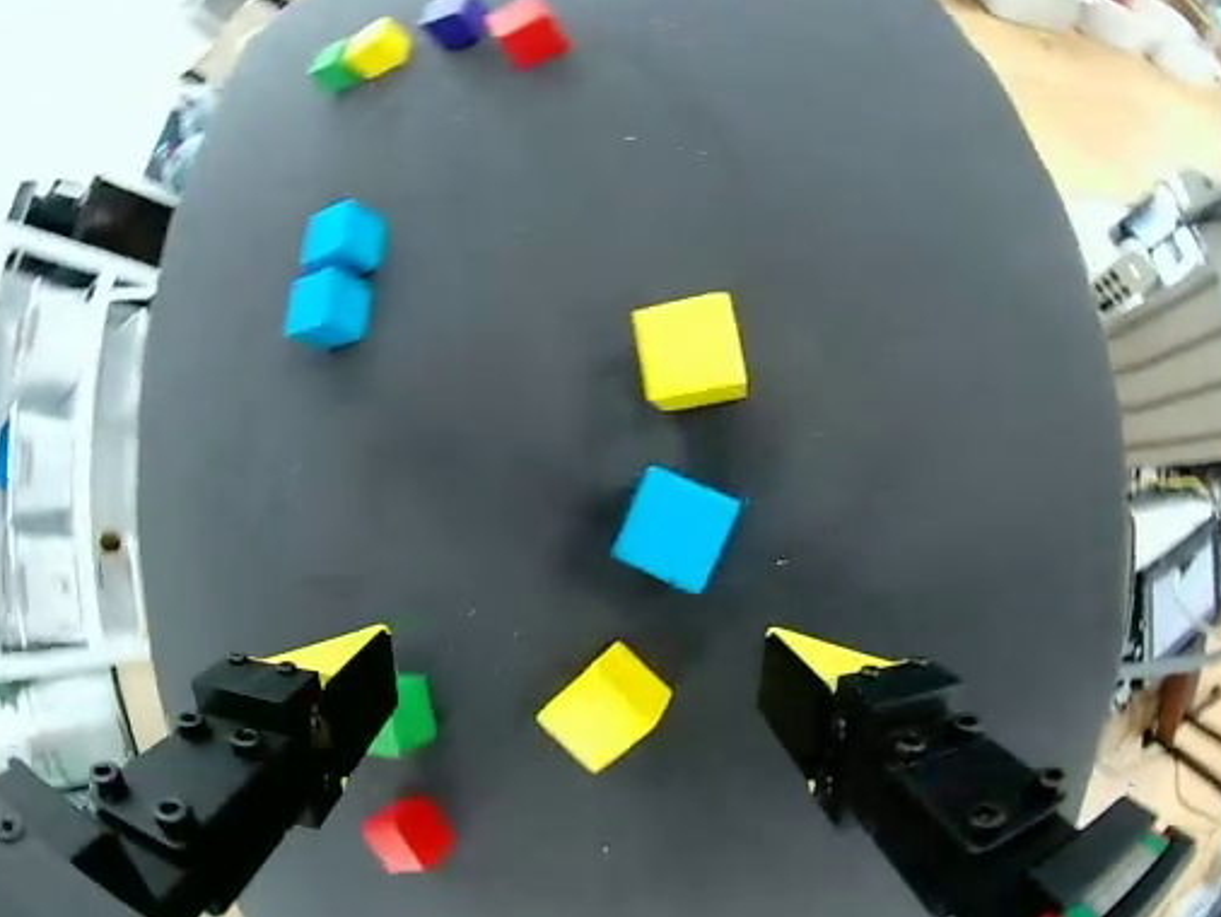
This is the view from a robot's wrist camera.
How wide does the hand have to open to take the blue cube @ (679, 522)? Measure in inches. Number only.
1.2
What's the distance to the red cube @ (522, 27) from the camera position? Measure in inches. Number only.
7.6
